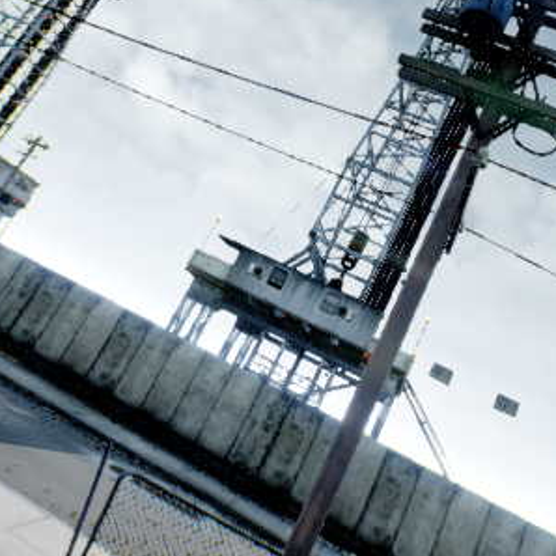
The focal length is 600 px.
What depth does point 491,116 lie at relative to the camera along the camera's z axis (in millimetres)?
5820

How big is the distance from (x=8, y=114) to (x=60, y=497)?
41.2m

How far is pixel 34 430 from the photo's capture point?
17447 millimetres

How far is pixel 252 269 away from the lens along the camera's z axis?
26867 mm

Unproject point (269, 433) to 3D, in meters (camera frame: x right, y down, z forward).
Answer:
(-0.13, 5.19, 22.03)

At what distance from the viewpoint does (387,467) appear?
69.1 feet

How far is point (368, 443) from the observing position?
21.3 m

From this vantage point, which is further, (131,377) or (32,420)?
(131,377)

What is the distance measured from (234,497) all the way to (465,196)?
681 inches

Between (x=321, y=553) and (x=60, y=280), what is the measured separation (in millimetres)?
13922

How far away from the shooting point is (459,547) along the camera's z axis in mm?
20127

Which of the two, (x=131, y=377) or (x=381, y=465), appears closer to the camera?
(x=381, y=465)

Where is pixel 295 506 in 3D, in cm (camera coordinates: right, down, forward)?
(76, 734, 2131)

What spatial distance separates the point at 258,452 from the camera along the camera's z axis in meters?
22.0

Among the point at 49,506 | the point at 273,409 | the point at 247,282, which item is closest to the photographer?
the point at 49,506

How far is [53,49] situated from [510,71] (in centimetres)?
4938

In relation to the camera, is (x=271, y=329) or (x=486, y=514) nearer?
(x=486, y=514)

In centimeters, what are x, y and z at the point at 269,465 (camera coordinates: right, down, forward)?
(-11, 616, 2179)

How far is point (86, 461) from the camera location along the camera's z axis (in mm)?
17001

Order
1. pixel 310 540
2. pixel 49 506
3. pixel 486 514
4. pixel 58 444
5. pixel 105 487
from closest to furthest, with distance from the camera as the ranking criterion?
1. pixel 310 540
2. pixel 49 506
3. pixel 105 487
4. pixel 58 444
5. pixel 486 514

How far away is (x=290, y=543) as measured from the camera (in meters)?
5.33

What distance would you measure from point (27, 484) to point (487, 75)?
32.0 m

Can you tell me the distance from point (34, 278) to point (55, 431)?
8695mm
